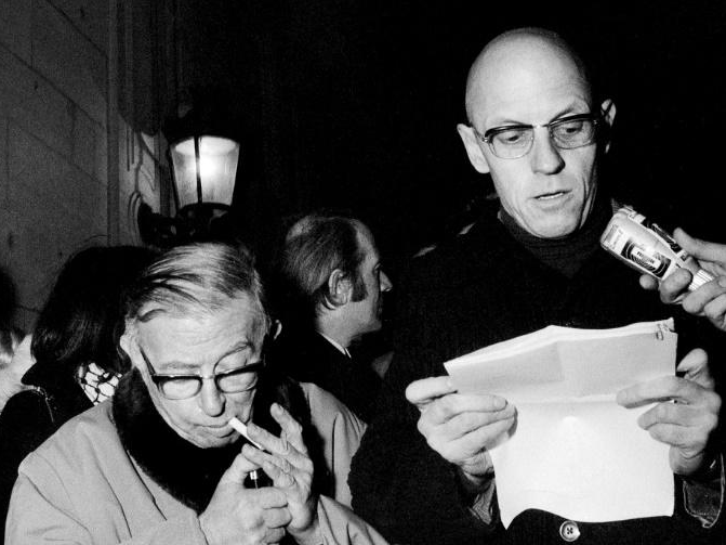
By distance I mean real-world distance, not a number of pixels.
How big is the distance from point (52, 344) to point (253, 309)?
2.73ft

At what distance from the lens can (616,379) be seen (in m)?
1.47

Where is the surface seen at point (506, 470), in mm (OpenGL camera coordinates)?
(256, -352, -1566)

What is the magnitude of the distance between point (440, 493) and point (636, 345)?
1.57 feet

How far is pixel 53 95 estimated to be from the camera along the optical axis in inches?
160

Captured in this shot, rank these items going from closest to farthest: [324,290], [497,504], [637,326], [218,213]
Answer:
1. [637,326]
2. [497,504]
3. [324,290]
4. [218,213]

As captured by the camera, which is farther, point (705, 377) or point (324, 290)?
point (324, 290)

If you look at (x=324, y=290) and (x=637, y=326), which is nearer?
(x=637, y=326)

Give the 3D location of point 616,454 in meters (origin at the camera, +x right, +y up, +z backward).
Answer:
(0.44, -0.32, -1.53)

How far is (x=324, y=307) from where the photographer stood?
137 inches

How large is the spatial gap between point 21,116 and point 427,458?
2.66 meters

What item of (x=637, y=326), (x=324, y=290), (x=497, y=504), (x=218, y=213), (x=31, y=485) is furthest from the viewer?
(x=218, y=213)

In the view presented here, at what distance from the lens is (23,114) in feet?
12.0

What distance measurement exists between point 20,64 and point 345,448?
7.37 feet

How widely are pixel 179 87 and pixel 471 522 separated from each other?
5545mm

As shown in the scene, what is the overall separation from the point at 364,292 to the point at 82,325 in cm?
117

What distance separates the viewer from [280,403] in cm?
238

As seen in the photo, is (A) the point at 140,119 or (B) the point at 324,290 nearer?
(B) the point at 324,290

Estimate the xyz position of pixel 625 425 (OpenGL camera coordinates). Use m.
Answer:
(0.46, -0.27, -1.53)

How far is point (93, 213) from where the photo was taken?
4.59 m

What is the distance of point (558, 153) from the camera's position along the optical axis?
1836mm

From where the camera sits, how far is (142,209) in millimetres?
5309

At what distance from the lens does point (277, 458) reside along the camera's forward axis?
2049 mm
